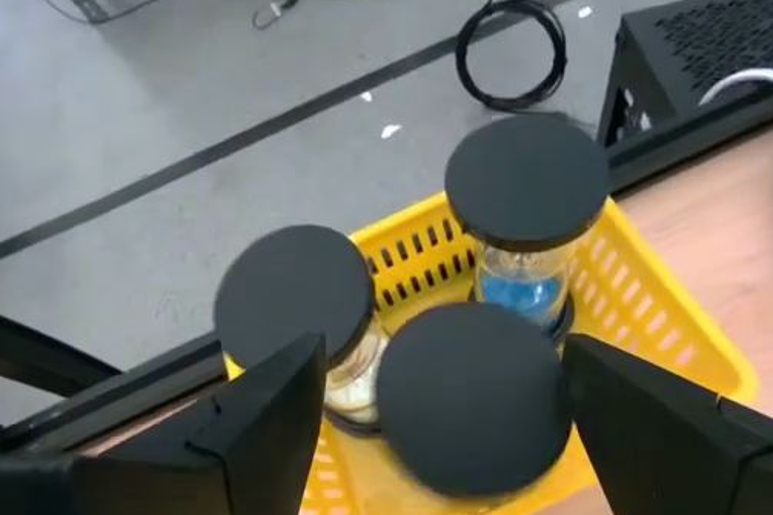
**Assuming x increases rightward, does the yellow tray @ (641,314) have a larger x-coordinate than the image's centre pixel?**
yes

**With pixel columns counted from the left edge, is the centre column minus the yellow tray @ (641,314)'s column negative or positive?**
negative

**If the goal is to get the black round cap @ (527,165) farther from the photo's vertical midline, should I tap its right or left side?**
left

